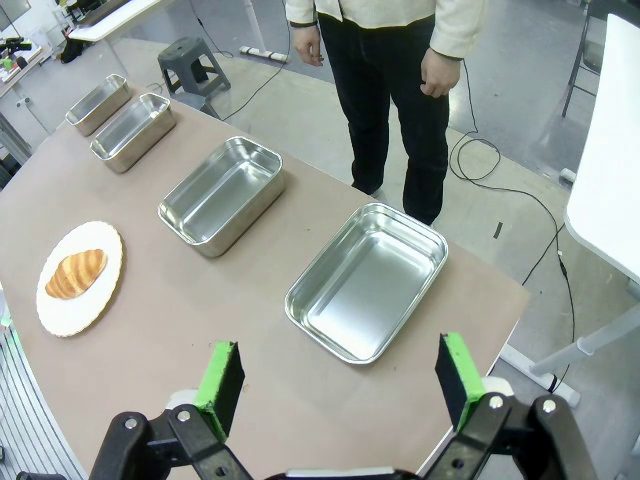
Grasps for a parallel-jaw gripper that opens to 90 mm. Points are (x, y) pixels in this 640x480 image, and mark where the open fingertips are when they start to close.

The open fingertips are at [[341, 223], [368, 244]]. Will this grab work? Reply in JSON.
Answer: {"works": true}

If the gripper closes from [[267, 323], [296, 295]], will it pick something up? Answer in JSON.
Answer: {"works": false, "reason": "finger_hits_object"}

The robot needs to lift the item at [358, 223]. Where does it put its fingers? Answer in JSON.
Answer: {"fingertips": [[311, 253], [350, 271]]}

